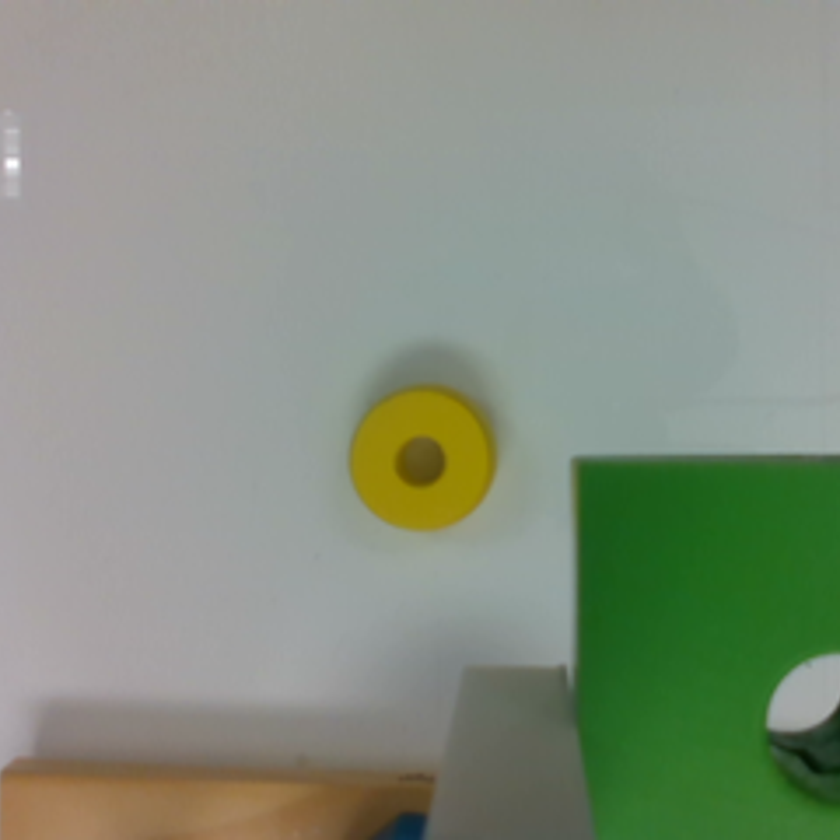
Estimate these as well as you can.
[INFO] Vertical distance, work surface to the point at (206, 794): 1.8 centimeters
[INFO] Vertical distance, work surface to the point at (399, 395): 1.7 centimeters
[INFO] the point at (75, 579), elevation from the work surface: 0.0 centimeters
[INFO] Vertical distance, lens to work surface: 35.6 centimeters
